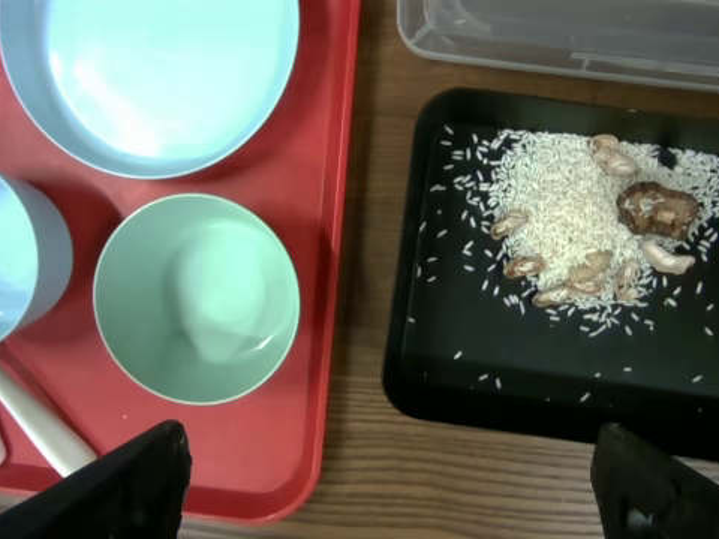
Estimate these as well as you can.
<question>State the distance between the gripper fingertips and the white plate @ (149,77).</question>
<answer>11.9 in.</answer>
<question>State the distance between the gripper fingertips and the green bowl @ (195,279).</question>
<answer>10.0 in.</answer>
